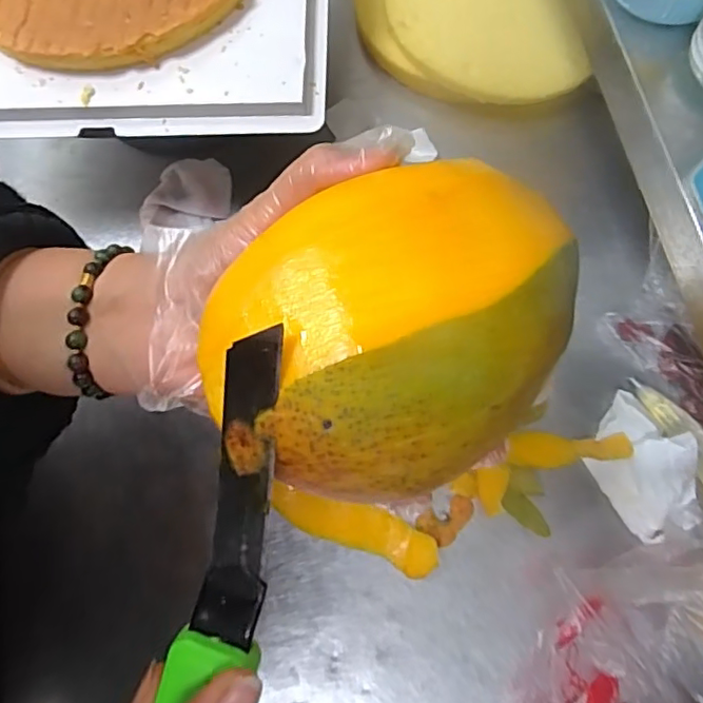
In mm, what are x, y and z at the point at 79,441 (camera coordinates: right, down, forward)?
(-218, 68, 522)

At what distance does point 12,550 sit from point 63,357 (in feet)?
0.94

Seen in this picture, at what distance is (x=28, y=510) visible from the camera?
1.632ft

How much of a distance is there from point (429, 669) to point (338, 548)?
108 millimetres

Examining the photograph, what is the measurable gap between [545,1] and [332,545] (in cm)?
54.4

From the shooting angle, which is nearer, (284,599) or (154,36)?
(154,36)

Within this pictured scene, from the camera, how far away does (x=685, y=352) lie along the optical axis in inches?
18.71

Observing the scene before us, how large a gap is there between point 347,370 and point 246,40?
0.34 metres

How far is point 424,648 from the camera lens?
0.48 metres

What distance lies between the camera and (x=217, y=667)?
0.20 metres

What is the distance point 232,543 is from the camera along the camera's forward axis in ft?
0.66

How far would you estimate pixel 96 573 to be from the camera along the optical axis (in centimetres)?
48.9

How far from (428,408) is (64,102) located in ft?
1.25

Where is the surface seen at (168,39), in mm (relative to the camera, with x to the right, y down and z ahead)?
(-128, -220, 402)

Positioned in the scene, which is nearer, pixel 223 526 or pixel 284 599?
pixel 223 526

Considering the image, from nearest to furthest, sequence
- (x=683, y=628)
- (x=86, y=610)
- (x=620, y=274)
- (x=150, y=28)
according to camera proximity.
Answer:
(x=683, y=628) → (x=150, y=28) → (x=86, y=610) → (x=620, y=274)

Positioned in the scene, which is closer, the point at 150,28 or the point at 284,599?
the point at 150,28

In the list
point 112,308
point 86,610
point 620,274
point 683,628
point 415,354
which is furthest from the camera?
point 620,274

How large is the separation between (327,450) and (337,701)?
0.37 m

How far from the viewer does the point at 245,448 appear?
0.19m

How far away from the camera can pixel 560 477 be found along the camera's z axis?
1.830 ft

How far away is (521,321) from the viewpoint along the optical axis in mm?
185

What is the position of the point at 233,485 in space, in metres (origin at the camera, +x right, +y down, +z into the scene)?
(-0.035, 0.039, 0.195)
